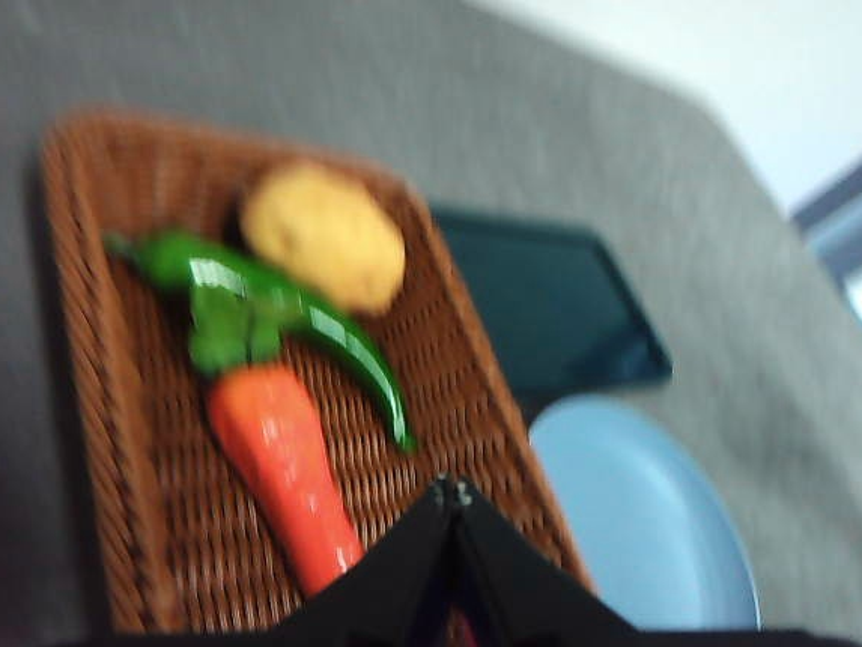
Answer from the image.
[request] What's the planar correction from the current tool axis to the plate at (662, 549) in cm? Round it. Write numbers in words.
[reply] Fourteen centimetres right and twenty-one centimetres down
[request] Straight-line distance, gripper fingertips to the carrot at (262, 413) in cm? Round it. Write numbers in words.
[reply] Seventeen centimetres
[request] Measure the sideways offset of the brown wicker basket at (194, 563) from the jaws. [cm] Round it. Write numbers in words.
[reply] Ten centimetres left
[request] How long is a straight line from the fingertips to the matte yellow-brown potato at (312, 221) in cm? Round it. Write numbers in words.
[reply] Twenty-four centimetres
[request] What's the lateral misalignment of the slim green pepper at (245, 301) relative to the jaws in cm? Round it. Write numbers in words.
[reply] Ten centimetres left
